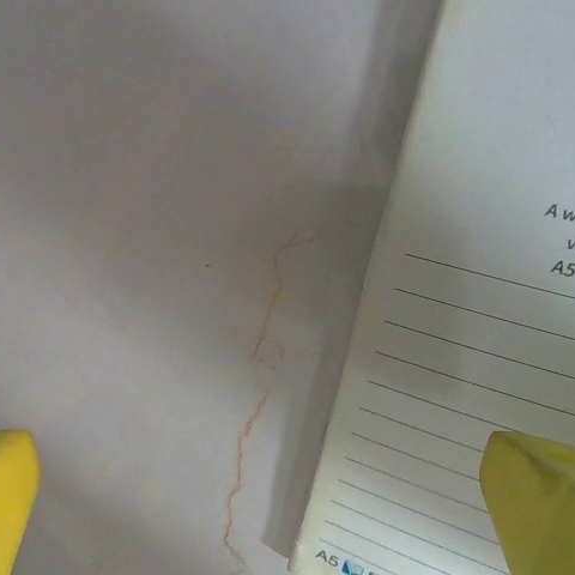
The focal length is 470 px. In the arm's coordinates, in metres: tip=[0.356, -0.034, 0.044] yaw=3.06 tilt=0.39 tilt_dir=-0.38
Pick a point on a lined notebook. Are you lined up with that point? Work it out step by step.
Lined notebook: pixel (520, 359)
Going straight down, the gripper lands at: (303, 380)
Gap right in the picture ≈ 0.047 m
Gap up in the picture ≈ 0.016 m
Picture right, in the arm's axes = (cos(yaw), sin(yaw)) = (cos(3.06), sin(3.06)) = (-0.997, 0.082)
Picture up, in the arm's axes = (-sin(yaw), cos(yaw)) = (-0.082, -0.997)
Move = gap right × picture right + gap up × picture up = 0.047 × (-0.997, 0.082) + 0.016 × (-0.082, -0.997) = (-0.048, -0.012) m
New position = tip + move = (0.356, -0.034) + (-0.048, -0.012) = (0.308, -0.046) m
Distance to move = √((-0.048)² + (-0.012)²) = 0.049 m
Lined up (within 0.02 m)? 0.049 ≥ 0.02, so no
